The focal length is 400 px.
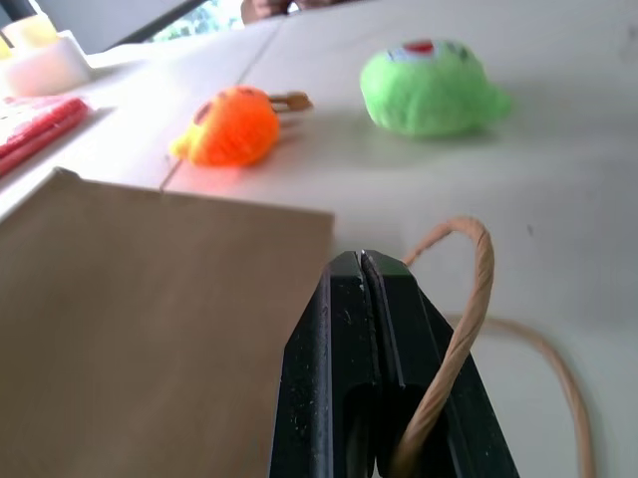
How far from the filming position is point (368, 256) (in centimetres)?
8.1

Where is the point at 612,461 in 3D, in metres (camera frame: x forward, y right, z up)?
(0.114, 0.087, -0.066)

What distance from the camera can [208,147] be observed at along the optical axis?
266mm

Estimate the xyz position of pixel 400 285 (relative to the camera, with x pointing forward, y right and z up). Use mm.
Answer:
(70, 15, -8)

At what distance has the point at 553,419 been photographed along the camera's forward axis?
12.6cm

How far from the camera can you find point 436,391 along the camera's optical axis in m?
0.055

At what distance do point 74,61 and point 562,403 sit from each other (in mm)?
706

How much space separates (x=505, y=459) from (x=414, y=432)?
12 millimetres

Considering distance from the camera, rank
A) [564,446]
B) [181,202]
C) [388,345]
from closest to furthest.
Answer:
[388,345] < [564,446] < [181,202]

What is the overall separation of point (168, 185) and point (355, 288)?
0.239m

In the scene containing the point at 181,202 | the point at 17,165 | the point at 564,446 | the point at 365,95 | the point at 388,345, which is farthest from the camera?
the point at 17,165

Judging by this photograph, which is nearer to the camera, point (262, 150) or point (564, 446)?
point (564, 446)

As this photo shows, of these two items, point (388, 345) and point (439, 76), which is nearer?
point (388, 345)

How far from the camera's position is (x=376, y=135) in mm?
267

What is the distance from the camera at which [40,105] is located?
445 mm

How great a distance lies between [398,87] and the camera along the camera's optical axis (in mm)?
234

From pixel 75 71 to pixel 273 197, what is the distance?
0.522 metres

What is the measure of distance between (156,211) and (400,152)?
5.85 inches

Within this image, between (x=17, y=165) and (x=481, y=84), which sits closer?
(x=481, y=84)

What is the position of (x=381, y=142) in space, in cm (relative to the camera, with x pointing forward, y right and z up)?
(26.0, 4.2, 6.4)

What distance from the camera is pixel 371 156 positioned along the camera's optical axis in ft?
0.826

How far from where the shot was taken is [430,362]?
0.058 metres

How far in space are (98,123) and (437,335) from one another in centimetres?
46.3
